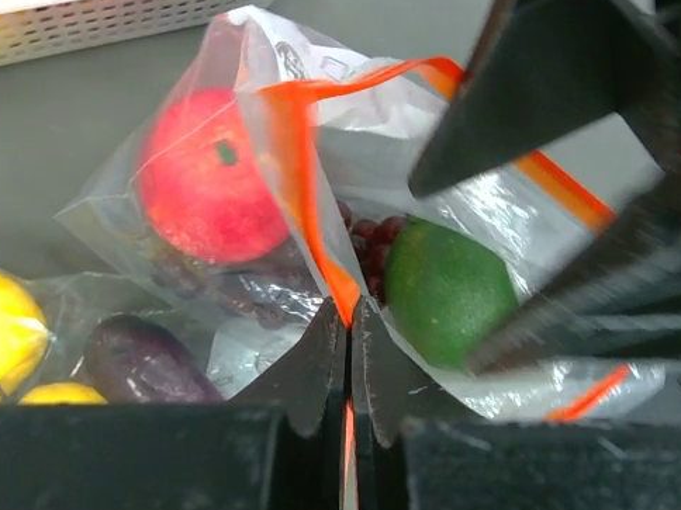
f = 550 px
the point at <466, 79> distance from lens - 18 centimetres
the point at <64, 73> distance from the point at <27, 360> - 18 centimetres
camera-nearest of the point at <64, 73> and the point at <351, 344> - the point at <351, 344>
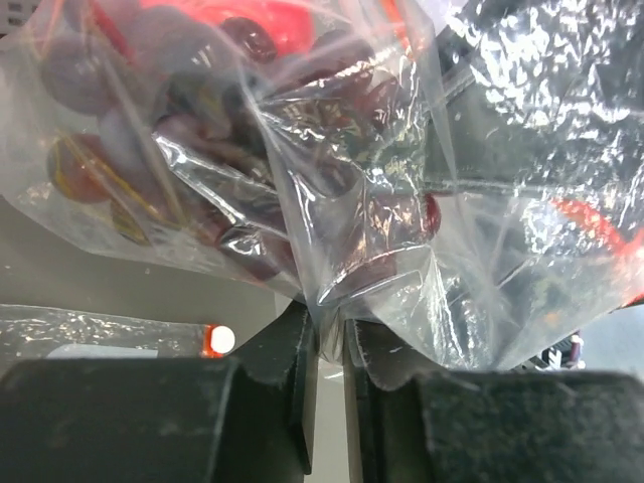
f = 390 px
the point at <434, 203> distance from lens - 11 centimetres
the point at <426, 213> distance from the point at <313, 46> - 5 centimetres
camera-nearest of the point at <313, 46> and the point at <182, 323> - the point at <313, 46>
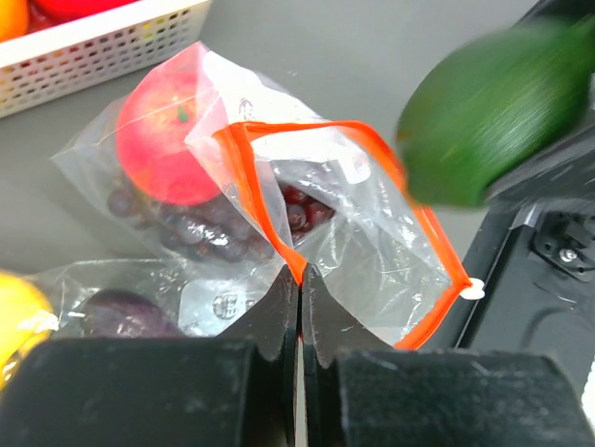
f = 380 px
the point at <71, 217> distance from lens - 30 centimetres
the point at <181, 11> distance from the point at <71, 217> - 18 centimetres
camera-nearest of the point at <181, 11> and the point at <319, 97> - the point at <181, 11>
